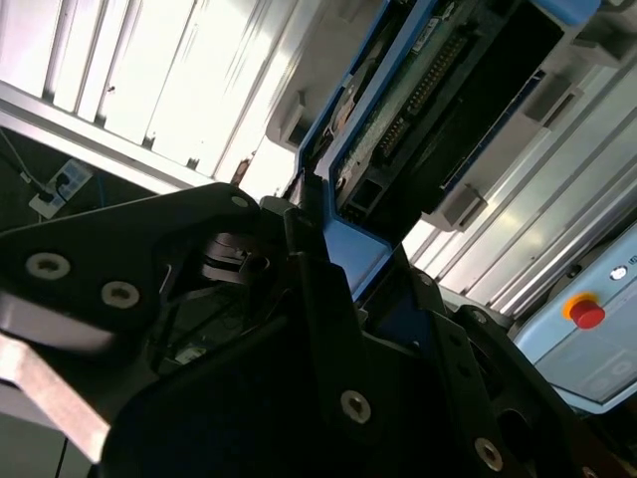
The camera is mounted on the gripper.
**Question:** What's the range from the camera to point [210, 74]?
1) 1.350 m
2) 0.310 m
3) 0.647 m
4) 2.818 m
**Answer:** 2

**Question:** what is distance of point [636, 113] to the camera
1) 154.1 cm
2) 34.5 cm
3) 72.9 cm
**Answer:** 2

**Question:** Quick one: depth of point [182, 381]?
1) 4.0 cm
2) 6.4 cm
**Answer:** 2

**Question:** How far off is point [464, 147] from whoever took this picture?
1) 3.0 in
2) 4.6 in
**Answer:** 2

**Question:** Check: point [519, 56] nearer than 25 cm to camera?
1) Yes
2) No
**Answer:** 1

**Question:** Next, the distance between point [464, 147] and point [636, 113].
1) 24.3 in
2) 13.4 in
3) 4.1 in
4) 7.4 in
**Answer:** 2

